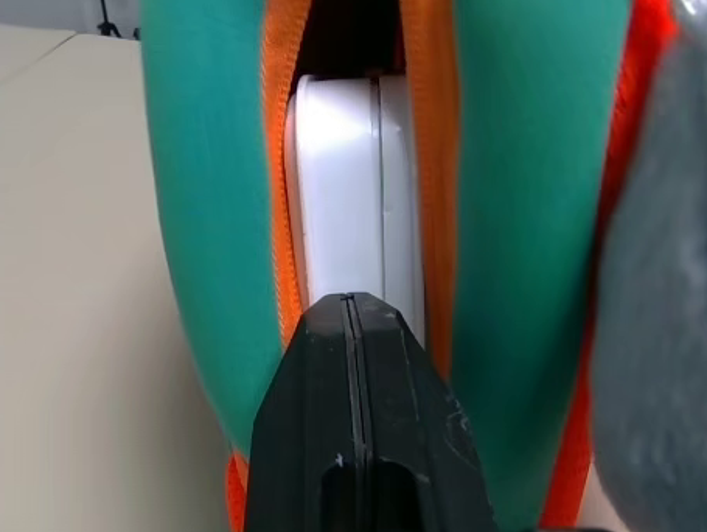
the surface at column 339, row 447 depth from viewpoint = 8 cm
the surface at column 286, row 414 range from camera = 9 cm
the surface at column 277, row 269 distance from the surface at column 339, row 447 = 5 cm
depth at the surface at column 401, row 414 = 9 cm
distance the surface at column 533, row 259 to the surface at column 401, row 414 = 4 cm
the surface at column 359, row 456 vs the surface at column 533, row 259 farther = the surface at column 533, row 259
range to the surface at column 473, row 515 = 7 cm
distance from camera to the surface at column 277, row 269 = 12 cm
